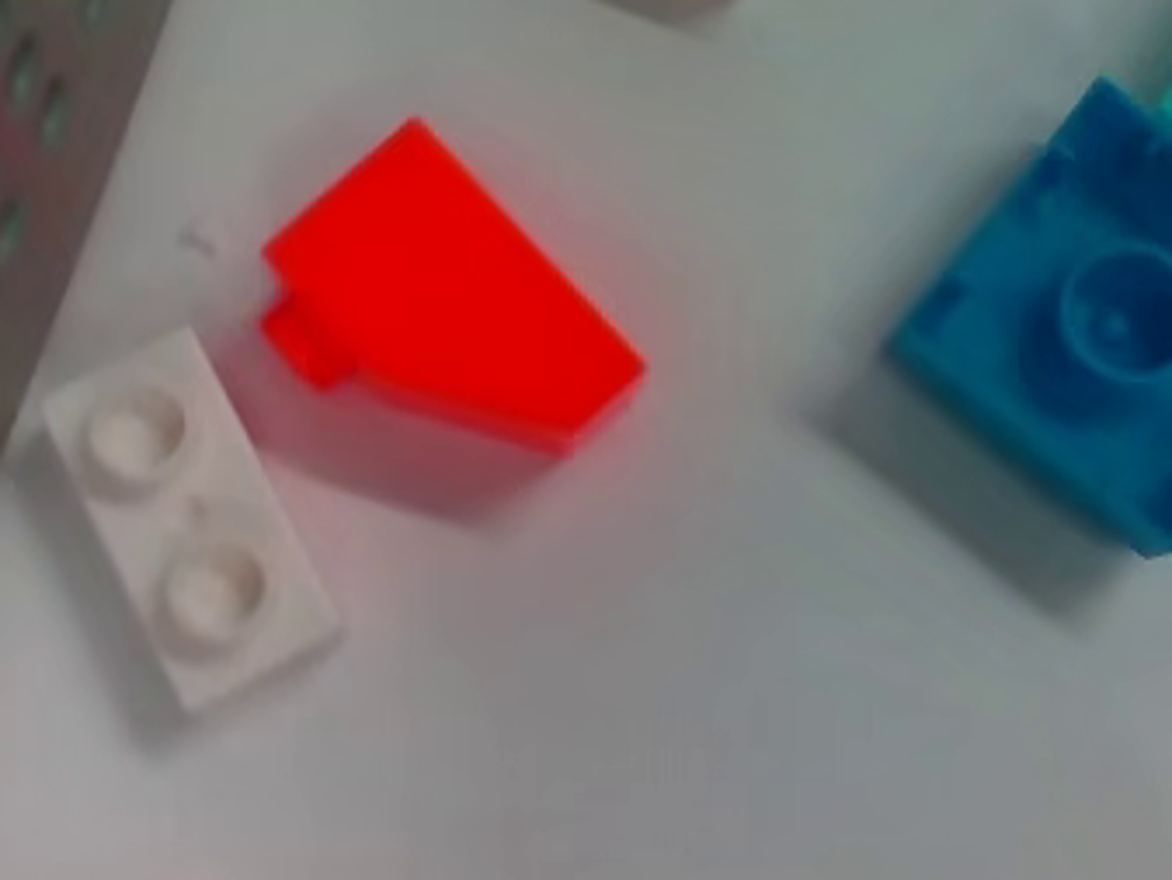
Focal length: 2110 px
The object referred to as the red sloped block at <415, 286> is roughly 3.0cm long.
For the red sloped block at <415, 286>, the width is 1.9cm.
The distance from the camera to the red sloped block at <415, 286> is 19.0cm.
